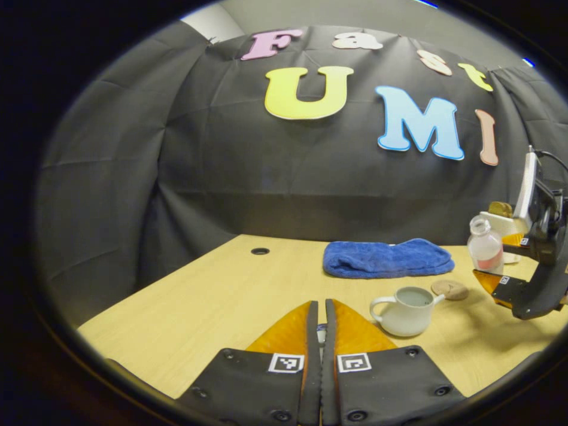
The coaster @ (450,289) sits 27.6 centimeters from the camera.
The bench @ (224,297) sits 33.8 centimeters from the camera.
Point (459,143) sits 48.1 centimeters from the camera.
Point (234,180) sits 69.1 centimeters from the camera.
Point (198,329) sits 23.2 centimeters from the camera.
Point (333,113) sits 59.0 centimeters from the camera.
